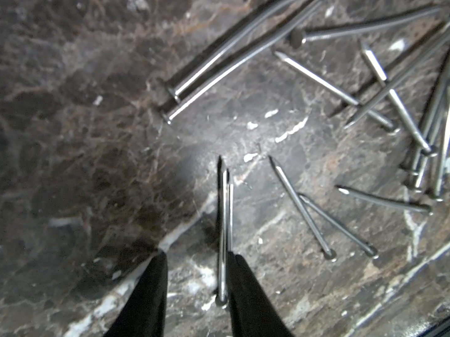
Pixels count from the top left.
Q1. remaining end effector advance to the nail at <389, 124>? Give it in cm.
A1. 3.0

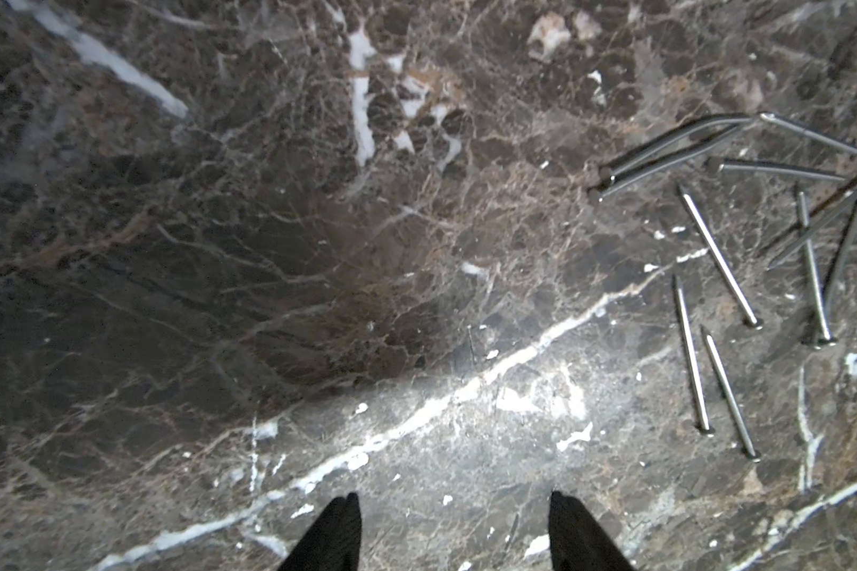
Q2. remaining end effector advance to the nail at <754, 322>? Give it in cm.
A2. 8.3

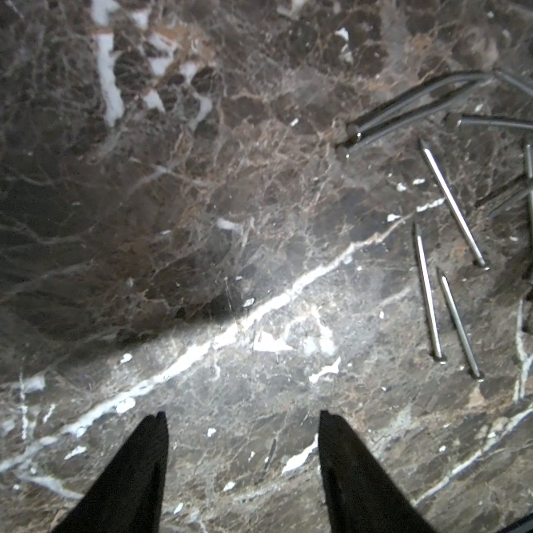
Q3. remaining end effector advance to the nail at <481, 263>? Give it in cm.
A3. 7.4

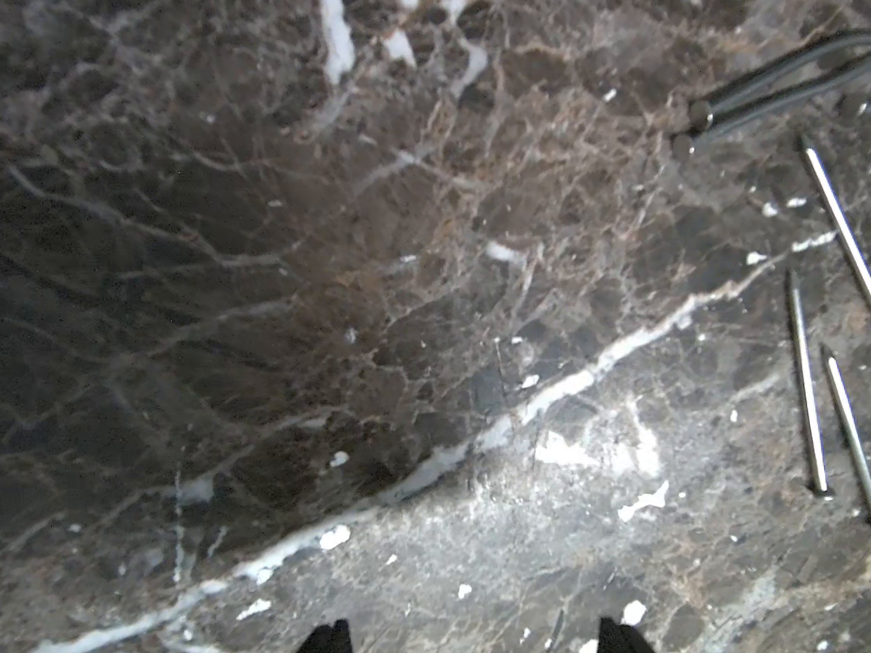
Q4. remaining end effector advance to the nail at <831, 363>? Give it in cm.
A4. 7.6

